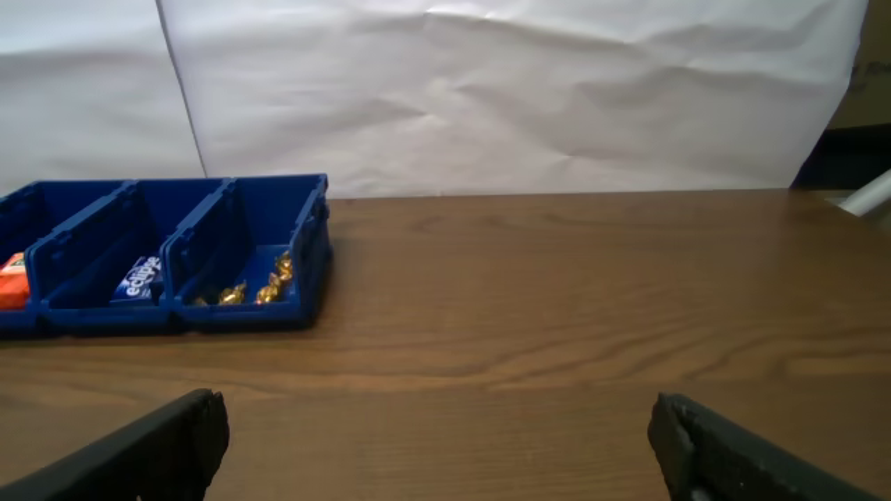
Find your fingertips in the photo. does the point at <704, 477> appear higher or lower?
lower

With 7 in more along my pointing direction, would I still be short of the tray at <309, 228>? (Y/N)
Y

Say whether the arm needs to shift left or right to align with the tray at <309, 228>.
left

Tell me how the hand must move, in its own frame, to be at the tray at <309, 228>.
left by 4.8 in, down by 3.7 in, forward by 11.1 in

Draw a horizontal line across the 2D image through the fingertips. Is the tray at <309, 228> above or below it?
above

